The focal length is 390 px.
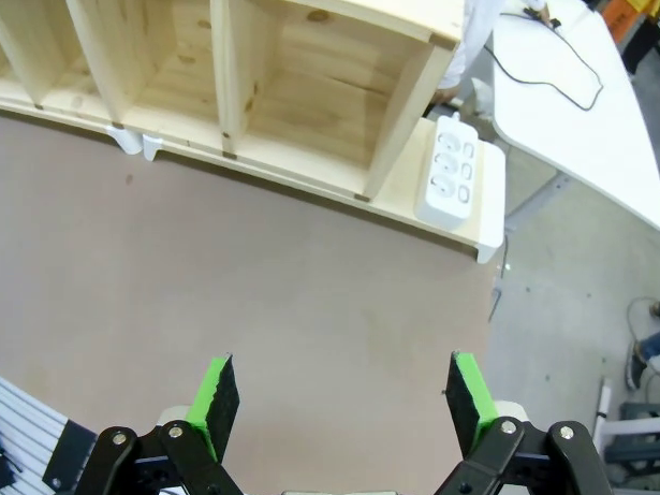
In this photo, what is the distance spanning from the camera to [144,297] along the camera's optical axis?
0.477 meters

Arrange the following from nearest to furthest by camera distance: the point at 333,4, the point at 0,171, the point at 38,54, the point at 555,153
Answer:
the point at 333,4 < the point at 38,54 < the point at 0,171 < the point at 555,153

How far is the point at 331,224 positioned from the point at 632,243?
7.446 ft

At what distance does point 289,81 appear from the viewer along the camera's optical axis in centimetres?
56.3

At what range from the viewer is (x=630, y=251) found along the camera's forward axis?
6.058ft

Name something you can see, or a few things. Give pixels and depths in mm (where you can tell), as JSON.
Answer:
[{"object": "cable", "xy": [552, 85]}, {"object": "strip", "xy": [452, 171], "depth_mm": 528}, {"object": "white side table", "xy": [589, 148], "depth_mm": 776}]

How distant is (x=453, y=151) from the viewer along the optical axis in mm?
543

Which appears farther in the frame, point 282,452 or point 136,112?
point 136,112

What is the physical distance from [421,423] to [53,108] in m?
0.736

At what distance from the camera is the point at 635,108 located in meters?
0.929

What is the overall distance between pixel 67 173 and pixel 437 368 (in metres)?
0.642

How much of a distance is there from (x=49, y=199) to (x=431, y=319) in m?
0.616

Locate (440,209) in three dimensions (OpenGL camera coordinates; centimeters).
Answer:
(14.5, 5.0, -49.8)

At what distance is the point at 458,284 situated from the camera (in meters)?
0.562

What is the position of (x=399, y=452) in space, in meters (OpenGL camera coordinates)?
(0.091, -0.268, -0.455)

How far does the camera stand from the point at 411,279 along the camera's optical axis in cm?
55.1

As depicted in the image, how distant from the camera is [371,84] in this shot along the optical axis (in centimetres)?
55.6

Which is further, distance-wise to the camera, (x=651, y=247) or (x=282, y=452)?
(x=651, y=247)
